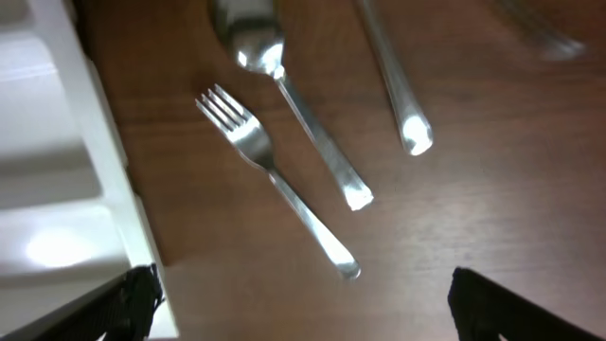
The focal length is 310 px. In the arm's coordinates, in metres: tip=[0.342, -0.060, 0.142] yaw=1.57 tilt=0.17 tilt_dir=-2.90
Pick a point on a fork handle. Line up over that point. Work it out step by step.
Fork handle: at (339, 256)
Where the gripper would land: (309, 163)
Gap right in the image ≈ 0.028 m
Gap up in the image ≈ -0.084 m
Image right, in the arm's axes = (cos(yaw), sin(yaw)) = (cos(1.57), sin(1.57)) = (0.001, 1.000)
Image up, in the arm's axes = (-sin(yaw), cos(yaw)) = (-1.000, 0.001)
Move = gap right × image right + gap up × image up = 0.028 × (0.001, 1.000) + (-0.084) × (-1.000, 0.001) = (0.084, 0.028) m
New position = tip + move = (0.342, -0.060) + (0.084, 0.028) = (0.426, -0.032) m
Distance to move = √(0.084² + 0.028²) = 0.089 m
Lined up already (within 0.02 m)? 0.089 ≥ 0.02, so no
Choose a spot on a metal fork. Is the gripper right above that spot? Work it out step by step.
Metal fork: at (239, 124)
Where the gripper would land: (309, 163)
Gap right in the image ≈ -0.053 m
Gap up in the image ≈ 0.030 m
Image right, in the arm's axes = (cos(yaw), sin(yaw)) = (cos(1.57), sin(1.57)) = (0.001, 1.000)
Image up, in the arm's axes = (-sin(yaw), cos(yaw)) = (-1.000, 0.001)
Move = gap right × image right + gap up × image up = -0.053 × (0.001, 1.000) + 0.030 × (-1.000, 0.001) = (-0.030, -0.053) m
New position = tip + move = (0.342, -0.060) + (-0.030, -0.053) = (0.312, -0.113) m
Distance to move = √((-0.030)² + (-0.053)²) = 0.061 m
Lined up (within 0.02 m)? 0.061 ≥ 0.02, so no
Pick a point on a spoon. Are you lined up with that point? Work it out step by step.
Spoon: at (244, 20)
Where the gripper would land: (309, 163)
Gap right in the image ≈ -0.045 m
Gap up in the image ≈ 0.101 m
Image right, in the arm's axes = (cos(yaw), sin(yaw)) = (cos(1.57), sin(1.57)) = (0.001, 1.000)
Image up, in the arm's axes = (-sin(yaw), cos(yaw)) = (-1.000, 0.001)
Move = gap right × image right + gap up × image up = -0.045 × (0.001, 1.000) + 0.101 × (-1.000, 0.001) = (-0.101, -0.045) m
New position = tip + move = (0.342, -0.060) + (-0.101, -0.045) = (0.241, -0.105) m
Distance to move = √((-0.101)² + (-0.045)²) = 0.111 m
Lined up (within 0.02 m)? 0.111 ≥ 0.02, so no
